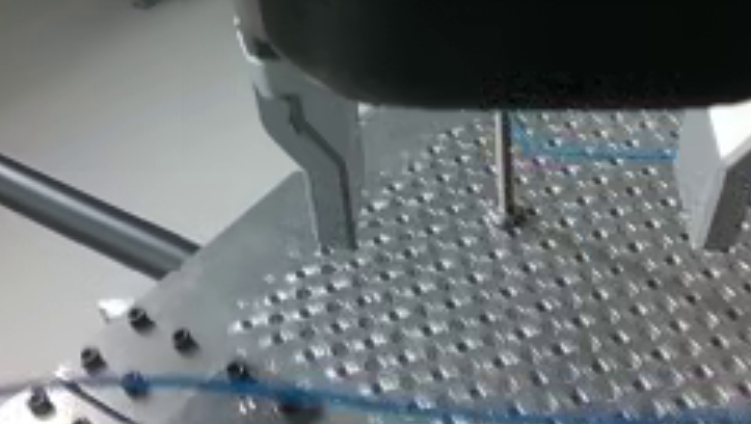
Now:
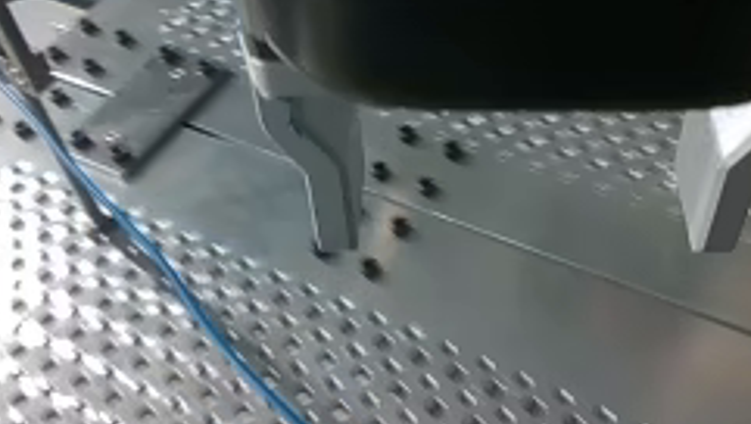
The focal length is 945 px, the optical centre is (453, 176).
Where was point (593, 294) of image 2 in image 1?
out of view
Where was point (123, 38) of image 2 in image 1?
[182, 342]
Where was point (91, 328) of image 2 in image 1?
out of view
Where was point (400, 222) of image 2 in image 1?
out of view
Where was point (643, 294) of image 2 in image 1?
out of view
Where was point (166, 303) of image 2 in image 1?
out of view
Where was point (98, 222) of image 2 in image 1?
out of view
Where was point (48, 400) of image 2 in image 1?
out of view
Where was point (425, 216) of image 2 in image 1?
out of view
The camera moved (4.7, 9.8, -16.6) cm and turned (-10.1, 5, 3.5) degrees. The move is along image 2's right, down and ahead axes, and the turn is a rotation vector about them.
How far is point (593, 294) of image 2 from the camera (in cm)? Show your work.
Match in image 1: out of view, so can't triangulate
Depth ≈ 47.0 cm
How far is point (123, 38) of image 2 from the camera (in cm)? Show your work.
Match in image 1: (182, 342)
Lens distortion: small
Without the rotation = (182, 342) rotated by (10.1, -5, -3.5) degrees = (101, 195)
Shift in y = 195 - 38 = 157 px
Pixels from centre = 195 - 176 = 19 px
Depth = (focal length · move down - pixels from centre · move ahead) / shift = (945 · 9.8 - 19 · (-16.6)) / 157 = (9261 - (-315.4)) / 157 = 9576.4 / 157 = 61.0 cm
